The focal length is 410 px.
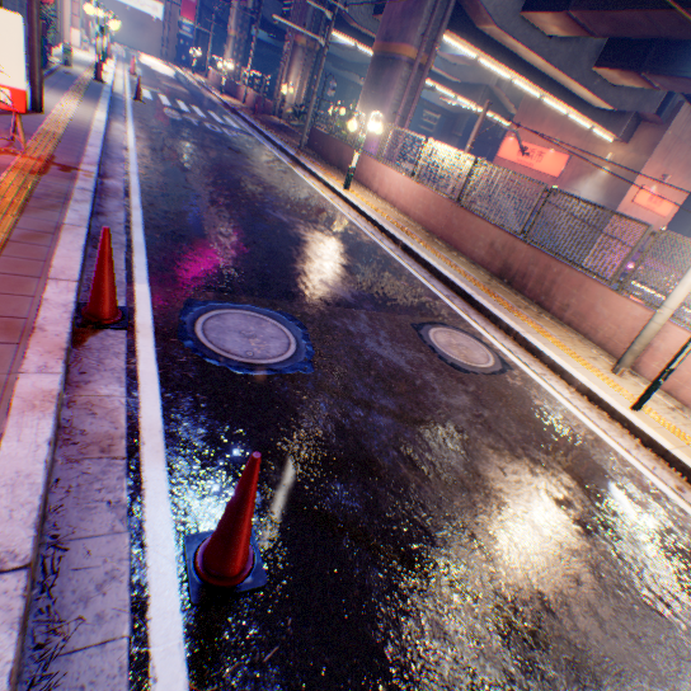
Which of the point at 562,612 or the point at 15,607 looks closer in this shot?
the point at 15,607

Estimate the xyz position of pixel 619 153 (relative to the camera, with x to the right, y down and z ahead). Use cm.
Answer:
(1736, -1215, 2517)

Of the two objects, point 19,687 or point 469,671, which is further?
point 469,671

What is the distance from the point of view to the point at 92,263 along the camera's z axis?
458cm

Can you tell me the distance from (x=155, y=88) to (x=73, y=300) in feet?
79.4

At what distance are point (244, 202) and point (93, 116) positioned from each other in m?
4.70

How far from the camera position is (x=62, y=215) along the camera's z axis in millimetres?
4918

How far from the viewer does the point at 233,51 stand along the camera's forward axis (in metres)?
43.7

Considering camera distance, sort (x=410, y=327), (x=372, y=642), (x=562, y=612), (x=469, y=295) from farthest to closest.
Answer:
1. (x=469, y=295)
2. (x=410, y=327)
3. (x=562, y=612)
4. (x=372, y=642)

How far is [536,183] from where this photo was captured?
29.2ft

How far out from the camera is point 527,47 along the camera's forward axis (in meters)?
17.6

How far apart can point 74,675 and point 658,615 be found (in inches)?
147

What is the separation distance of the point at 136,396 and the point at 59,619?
1.57 m

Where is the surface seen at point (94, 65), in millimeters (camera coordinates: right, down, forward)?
(-11450, -12829, 19463)

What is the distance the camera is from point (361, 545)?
264 centimetres

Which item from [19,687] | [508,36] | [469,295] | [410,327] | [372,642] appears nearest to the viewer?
[19,687]

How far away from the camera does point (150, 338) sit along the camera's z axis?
3.81 m

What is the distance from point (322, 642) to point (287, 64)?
3274cm

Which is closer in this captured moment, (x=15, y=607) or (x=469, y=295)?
(x=15, y=607)

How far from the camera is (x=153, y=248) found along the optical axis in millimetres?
5456

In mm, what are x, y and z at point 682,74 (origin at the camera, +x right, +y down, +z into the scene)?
(13644, -10934, 16012)

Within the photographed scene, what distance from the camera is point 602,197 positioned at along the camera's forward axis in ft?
85.0

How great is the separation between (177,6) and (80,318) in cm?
6204
